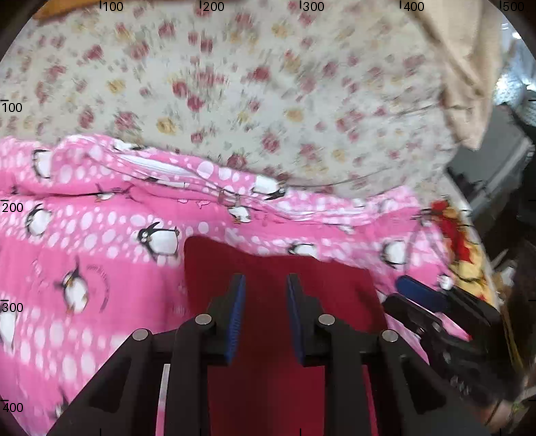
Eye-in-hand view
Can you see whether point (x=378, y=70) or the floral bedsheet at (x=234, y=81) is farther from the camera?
Point (x=378, y=70)
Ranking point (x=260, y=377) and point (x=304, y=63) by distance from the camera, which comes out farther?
Point (x=304, y=63)
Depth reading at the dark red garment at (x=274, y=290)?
0.187m
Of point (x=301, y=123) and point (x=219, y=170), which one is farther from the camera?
Point (x=301, y=123)
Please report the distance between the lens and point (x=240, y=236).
0.252m
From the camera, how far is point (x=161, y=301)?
0.167m
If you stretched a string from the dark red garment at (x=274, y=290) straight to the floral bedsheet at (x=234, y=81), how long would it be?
0.264m
